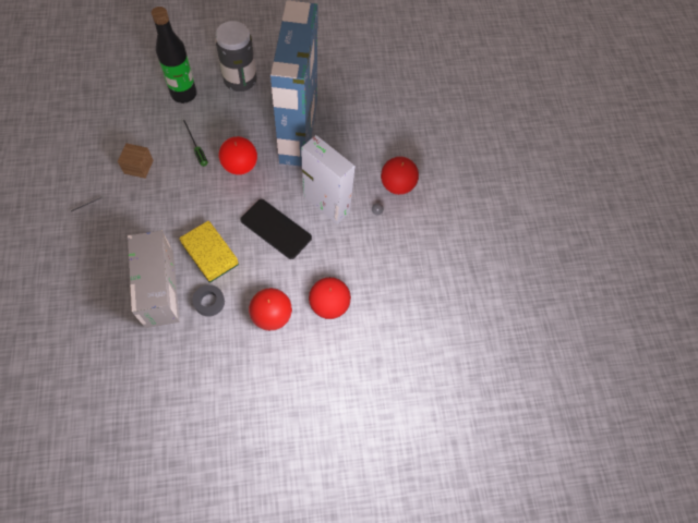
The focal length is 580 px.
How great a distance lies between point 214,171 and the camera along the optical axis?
1250mm

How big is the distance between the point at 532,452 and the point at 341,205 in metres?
0.582

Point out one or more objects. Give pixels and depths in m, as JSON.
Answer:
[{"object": "box", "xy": [153, 279], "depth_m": 1.039}, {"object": "bottle", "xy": [173, 59], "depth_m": 1.199}]

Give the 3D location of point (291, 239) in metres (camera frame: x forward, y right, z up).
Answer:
(1.184, -0.117, 0.046)

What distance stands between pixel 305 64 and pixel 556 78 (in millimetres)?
701

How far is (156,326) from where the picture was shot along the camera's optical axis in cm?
110.1

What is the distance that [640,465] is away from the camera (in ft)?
3.419

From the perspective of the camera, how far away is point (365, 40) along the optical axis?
1.428 m

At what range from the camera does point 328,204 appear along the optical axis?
1.169 meters

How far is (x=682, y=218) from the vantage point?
1264 millimetres

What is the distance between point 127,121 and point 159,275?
0.446 m

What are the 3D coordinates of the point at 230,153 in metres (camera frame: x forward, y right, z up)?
(1.188, -0.242, 0.222)

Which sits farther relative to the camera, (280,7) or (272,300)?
(280,7)

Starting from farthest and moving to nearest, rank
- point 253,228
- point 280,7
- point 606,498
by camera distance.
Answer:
point 280,7
point 253,228
point 606,498

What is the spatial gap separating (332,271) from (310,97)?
35.3 centimetres

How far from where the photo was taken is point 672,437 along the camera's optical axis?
1.066 m

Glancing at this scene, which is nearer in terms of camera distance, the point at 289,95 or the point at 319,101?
the point at 289,95

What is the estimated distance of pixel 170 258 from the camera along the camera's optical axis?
3.682 feet
